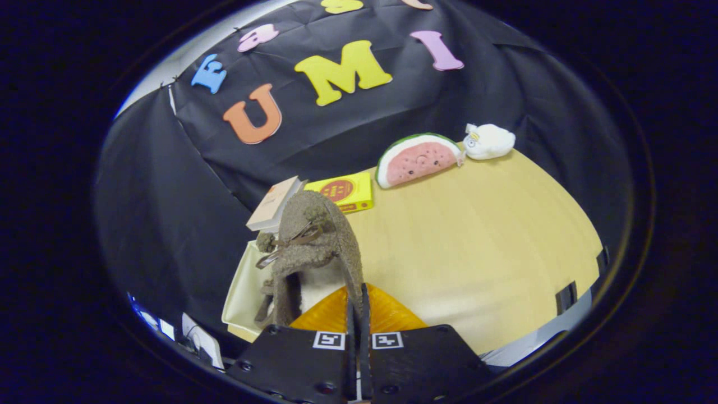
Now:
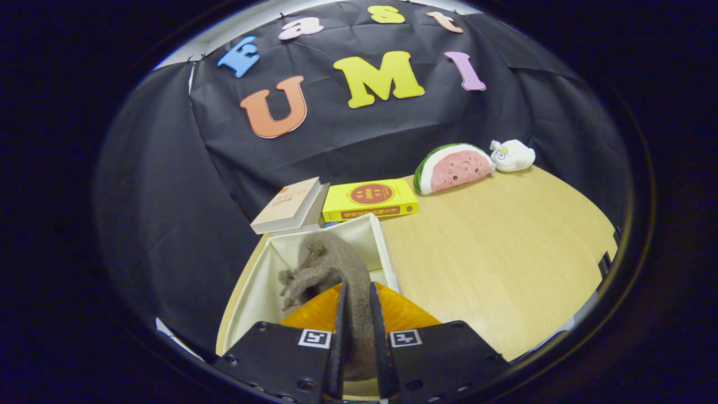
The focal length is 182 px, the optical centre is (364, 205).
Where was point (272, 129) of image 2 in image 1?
[255, 135]
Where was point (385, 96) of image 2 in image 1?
[351, 90]
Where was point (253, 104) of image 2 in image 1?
[234, 116]
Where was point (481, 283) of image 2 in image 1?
[398, 282]
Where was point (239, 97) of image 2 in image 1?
[220, 111]
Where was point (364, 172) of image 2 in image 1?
[343, 163]
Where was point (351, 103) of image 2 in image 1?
[319, 102]
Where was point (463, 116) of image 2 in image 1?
[439, 98]
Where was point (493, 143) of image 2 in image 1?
[469, 127]
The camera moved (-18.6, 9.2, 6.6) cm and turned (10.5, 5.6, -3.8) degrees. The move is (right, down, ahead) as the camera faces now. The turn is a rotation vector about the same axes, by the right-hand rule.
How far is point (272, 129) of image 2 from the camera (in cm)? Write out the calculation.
Same point in image 1: (255, 135)
Lens distortion: too large to triangulate
Depth ≈ 70.1 cm
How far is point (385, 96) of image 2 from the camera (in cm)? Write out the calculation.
Same point in image 1: (351, 90)
Lens distortion: too large to triangulate
Depth ≈ 66.5 cm
